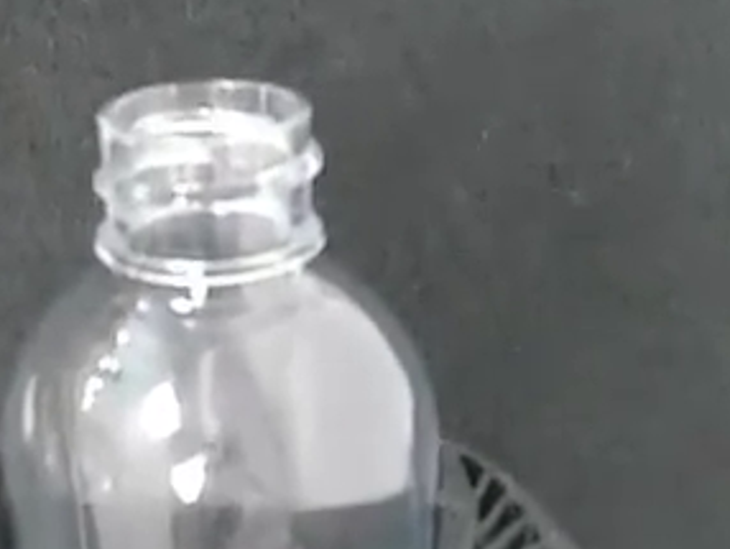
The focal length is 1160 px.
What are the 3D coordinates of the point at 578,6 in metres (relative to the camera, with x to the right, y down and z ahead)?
(0.039, -0.049, 0.222)

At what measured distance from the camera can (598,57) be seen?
0.221 meters

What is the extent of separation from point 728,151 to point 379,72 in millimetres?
66

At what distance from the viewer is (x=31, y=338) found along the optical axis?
0.177 meters

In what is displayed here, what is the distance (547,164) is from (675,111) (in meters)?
0.028

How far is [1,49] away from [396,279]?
0.077 meters

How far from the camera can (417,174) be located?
0.204 m

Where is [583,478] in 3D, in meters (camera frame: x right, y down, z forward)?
(0.036, 0.034, 0.196)

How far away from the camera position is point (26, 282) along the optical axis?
18.0 cm

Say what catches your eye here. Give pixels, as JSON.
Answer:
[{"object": "clear bottle", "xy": [215, 450]}]

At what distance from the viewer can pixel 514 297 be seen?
0.664 ft

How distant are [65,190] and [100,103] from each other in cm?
1.7

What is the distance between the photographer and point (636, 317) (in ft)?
0.681

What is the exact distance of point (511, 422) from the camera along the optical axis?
0.641ft

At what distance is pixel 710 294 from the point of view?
0.213 meters
